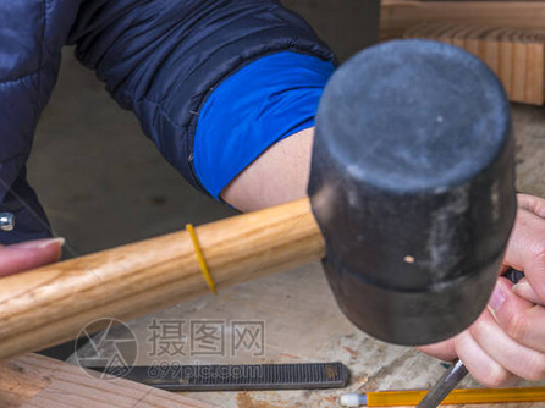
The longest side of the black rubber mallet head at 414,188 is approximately 12.6 cm.
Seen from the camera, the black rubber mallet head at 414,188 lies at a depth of 59.1 cm.
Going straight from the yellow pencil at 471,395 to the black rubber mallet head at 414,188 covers 30.2 cm.
